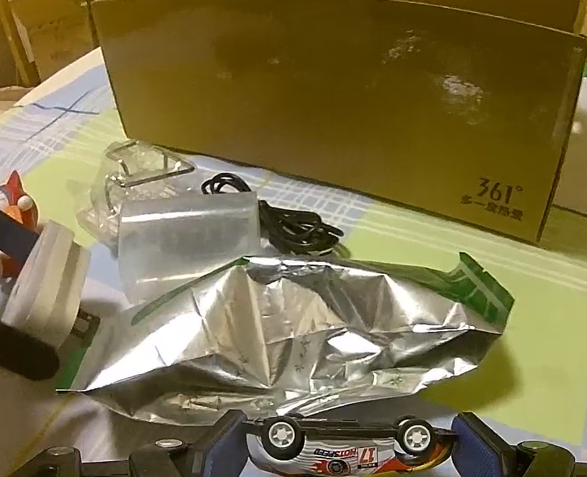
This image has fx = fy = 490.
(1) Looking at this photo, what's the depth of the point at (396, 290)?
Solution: 19.1 cm
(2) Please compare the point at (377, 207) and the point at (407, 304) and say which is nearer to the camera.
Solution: the point at (407, 304)
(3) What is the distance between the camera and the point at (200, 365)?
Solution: 18.1 cm
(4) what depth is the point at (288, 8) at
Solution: 25.1 cm
